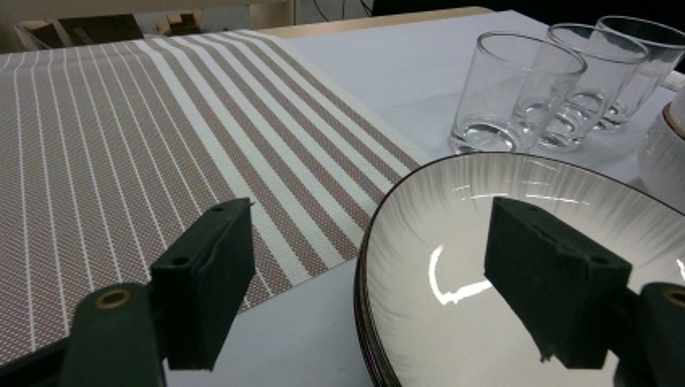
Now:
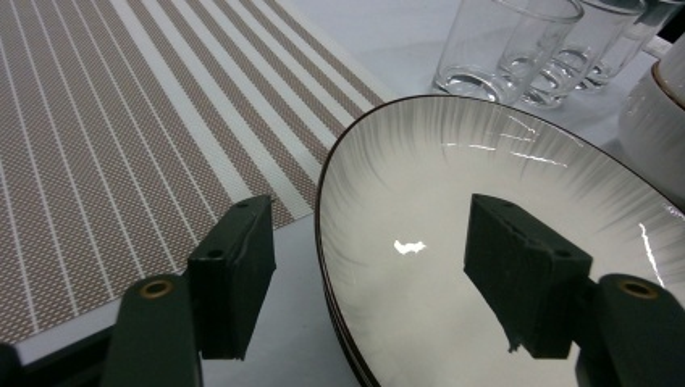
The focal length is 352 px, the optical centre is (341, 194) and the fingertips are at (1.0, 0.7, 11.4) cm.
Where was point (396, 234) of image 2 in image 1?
[436, 286]
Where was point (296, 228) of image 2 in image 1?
[331, 277]
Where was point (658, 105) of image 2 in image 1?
[675, 144]
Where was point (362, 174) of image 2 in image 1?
[401, 234]
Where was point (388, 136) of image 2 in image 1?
[421, 195]
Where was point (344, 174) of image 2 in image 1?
[384, 237]
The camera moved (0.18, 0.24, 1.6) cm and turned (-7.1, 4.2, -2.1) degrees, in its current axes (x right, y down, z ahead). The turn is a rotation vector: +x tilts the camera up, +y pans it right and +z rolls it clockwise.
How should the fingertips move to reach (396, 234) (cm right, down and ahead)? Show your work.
Same point in image 1: (436, 286)
Lens distortion: small
Without the rotation = (436, 286) rotated by (7.1, -4.2, 2.1) degrees = (404, 242)
Parallax in x = 404 - 396 = 8 px, too small to triangulate
Depth by eye ≈ 17.1 cm
Right of the camera = (x - centre x) × depth / focal length = (396 - 341) × 17.1 / 352 = 2.7 cm
Down from the camera = (y - centre y) × depth / focal length = (234 - 194) × 17.1 / 352 = 1.9 cm
Offset = (right, down, depth) - fingertips = (2.7, 1.9, 17.1) - (1.0, 0.7, 11.4) = (1.7, 1.2, 5.7) cm
Between the fingers? no
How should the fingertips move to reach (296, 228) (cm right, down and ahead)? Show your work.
Same point in image 1: (331, 277)
Lens distortion: small
Without the rotation = (331, 277) rotated by (7.1, -4.2, 2.1) degrees = (303, 231)
Parallax in x = 303 - 296 = 7 px, too small to triangulate
Depth by eye ≈ 18.1 cm
Right of the camera = (x - centre x) × depth / focal length = (296 - 341) × 18.1 / 352 = -2.3 cm
Down from the camera = (y - centre y) × depth / focal length = (228 - 194) × 18.1 / 352 = 1.7 cm
Offset = (right, down, depth) - fingertips = (-2.3, 1.7, 18.1) - (1.0, 0.7, 11.4) = (-3.3, 1.0, 6.7) cm
Between the fingers? no
